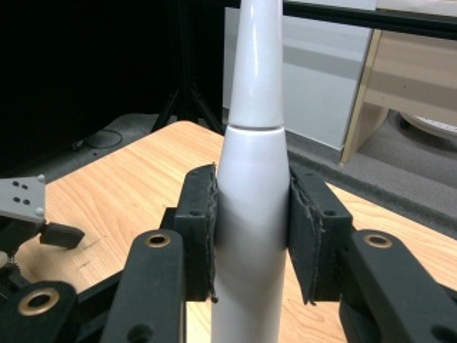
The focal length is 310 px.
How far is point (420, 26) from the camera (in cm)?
78.8
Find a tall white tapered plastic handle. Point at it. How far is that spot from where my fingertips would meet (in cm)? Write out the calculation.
Where the fingertips would meet: at (248, 189), depth ≈ 11.2 cm
Tall white tapered plastic handle: at (254, 165), depth ≈ 8.6 cm
Ahead = object depth − fingertip depth = 8.6 − 11.2 = -2.6 cm
Right of the fingertips ≈ 0.0 cm
Down from the fingertips ≈ -0.8 cm
Total distance = √(ahead² + right² + down²) = √((-2.6)² + 0.0² + (-0.8)²) = 2.7 cm
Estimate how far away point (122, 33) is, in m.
1.473
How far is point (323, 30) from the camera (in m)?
1.234
